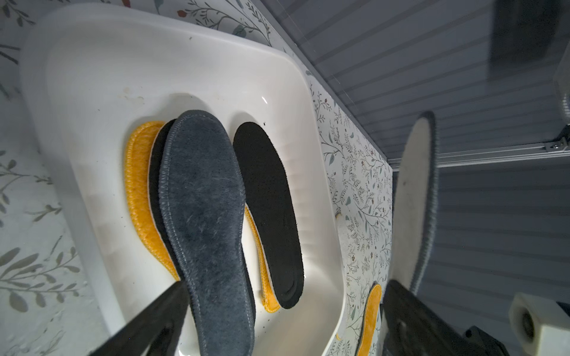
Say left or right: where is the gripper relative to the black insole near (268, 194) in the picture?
right
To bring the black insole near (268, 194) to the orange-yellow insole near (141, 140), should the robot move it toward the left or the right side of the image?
left
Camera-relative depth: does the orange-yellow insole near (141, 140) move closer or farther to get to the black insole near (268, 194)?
farther
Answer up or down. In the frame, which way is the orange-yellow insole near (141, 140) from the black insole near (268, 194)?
up
